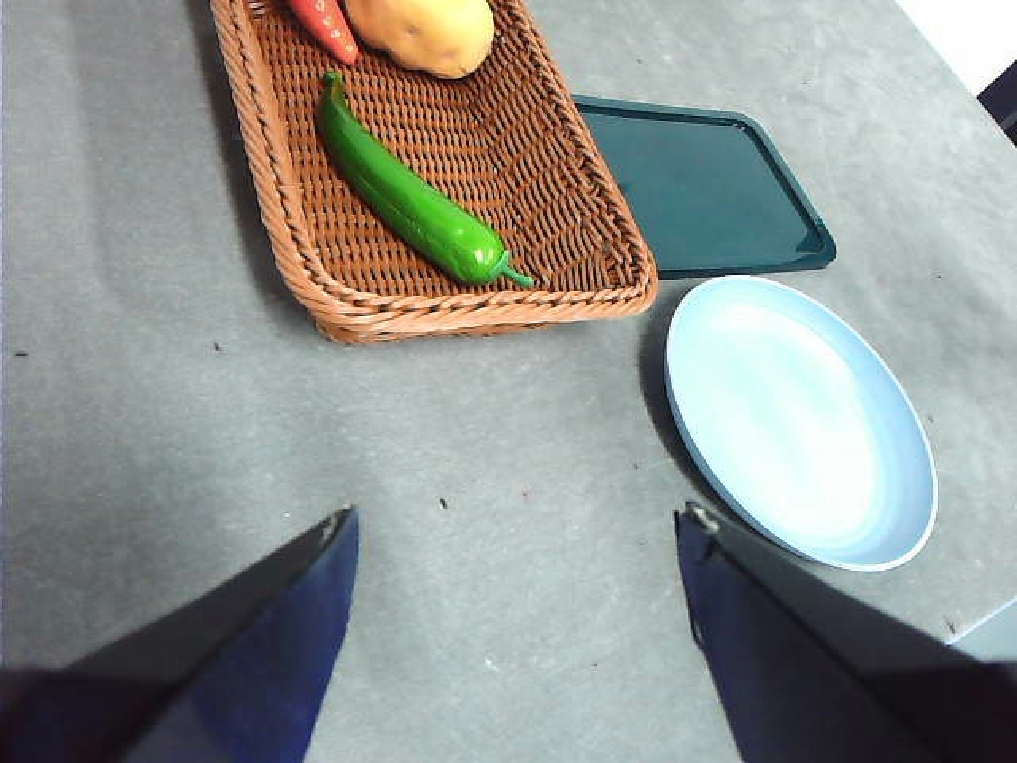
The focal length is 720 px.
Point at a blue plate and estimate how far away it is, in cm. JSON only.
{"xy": [803, 417], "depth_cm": 47.3}
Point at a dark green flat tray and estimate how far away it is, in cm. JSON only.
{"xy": [699, 189], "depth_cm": 55.5}
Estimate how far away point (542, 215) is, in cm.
42.3
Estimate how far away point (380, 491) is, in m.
0.324
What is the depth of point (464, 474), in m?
0.346
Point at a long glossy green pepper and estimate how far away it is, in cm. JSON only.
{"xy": [410, 201], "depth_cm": 36.8}
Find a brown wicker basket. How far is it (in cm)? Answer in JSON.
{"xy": [288, 191], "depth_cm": 30.6}
